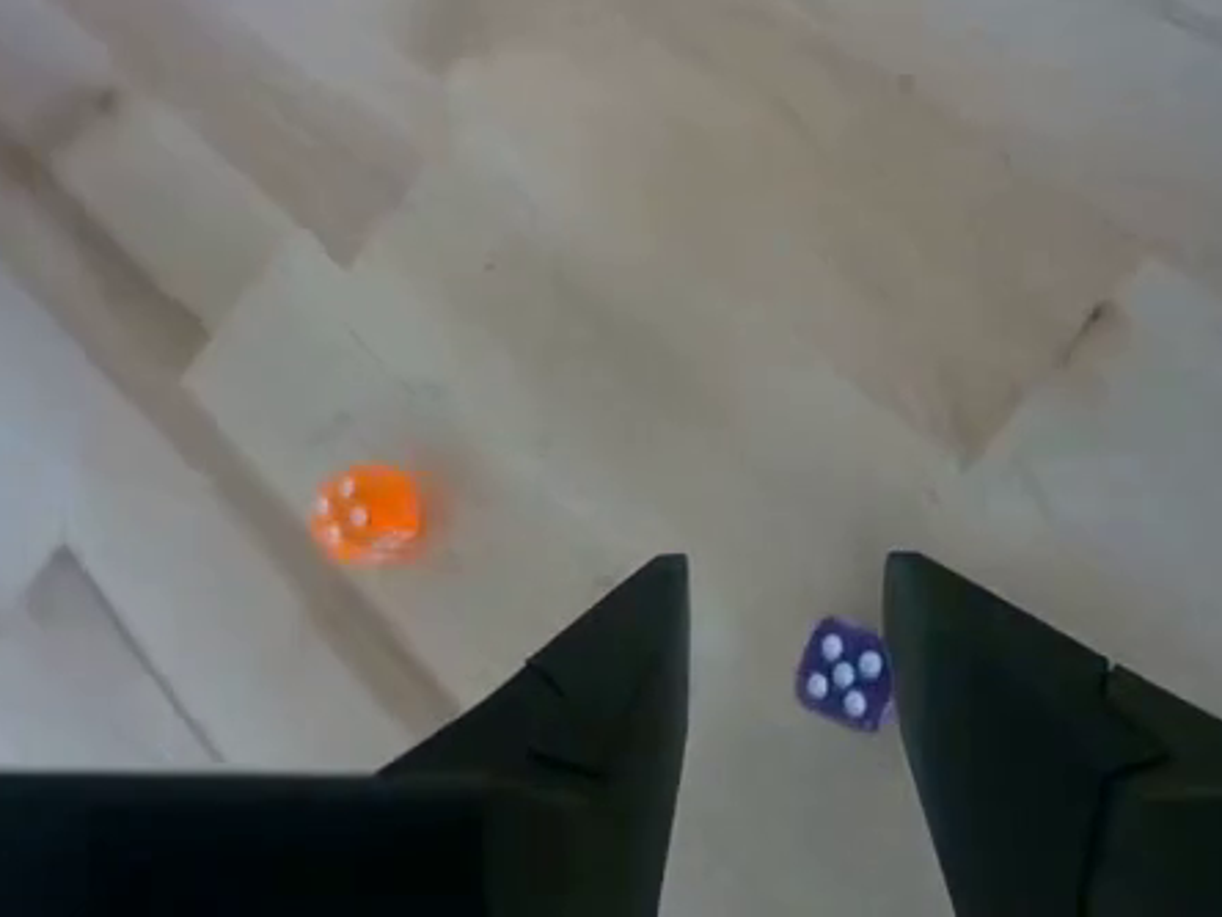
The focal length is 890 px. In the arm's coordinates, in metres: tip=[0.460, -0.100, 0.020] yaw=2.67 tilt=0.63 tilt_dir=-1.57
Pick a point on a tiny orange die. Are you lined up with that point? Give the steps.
Tiny orange die: at (367, 516)
Spot straight below the gripper: (843, 591)
Error right in the image ≈ -0.083 m
Error up in the image ≈ 0.014 m
Image right, in the arm's axes = (cos(yaw), sin(yaw)) = (cos(2.67), sin(2.67)) = (-0.891, 0.454)
Image up, in the arm's axes = (-sin(yaw), cos(yaw)) = (-0.454, -0.891)
Move = error right × image right + error up × image up = -0.083 × (-0.891, 0.454) + 0.014 × (-0.454, -0.891) = (0.068, -0.050) m
Target = tip + move = (0.460, -0.100) + (0.068, -0.050) = (0.528, -0.150) m
Length of the move = √(0.068² + (-0.050)²) = 0.084 m
Lined up (within 0.02 m)? 0.084 ≥ 0.02, so no
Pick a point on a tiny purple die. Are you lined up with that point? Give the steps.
Tiny purple die: at (846, 670)
Spot straight below the gripper: (843, 591)
Error right in the image ≈ 0.001 m
Error up in the image ≈ -0.012 m
Image right, in the arm's axes = (cos(yaw), sin(yaw)) = (cos(2.67), sin(2.67)) = (-0.891, 0.454)
Image up, in the arm's axes = (-sin(yaw), cos(yaw)) = (-0.454, -0.891)
Move = error right × image right + error up × image up = 0.001 × (-0.891, 0.454) + (-0.012) × (-0.454, -0.891) = (0.005, 0.011) m
Target = tip + move = (0.460, -0.100) + (0.005, 0.011) = (0.465, -0.089) m
Length of the move = √(0.005² + 0.011²) = 0.012 m
Lined up (within 0.02 m)? 0.012 < 0.02, so yes
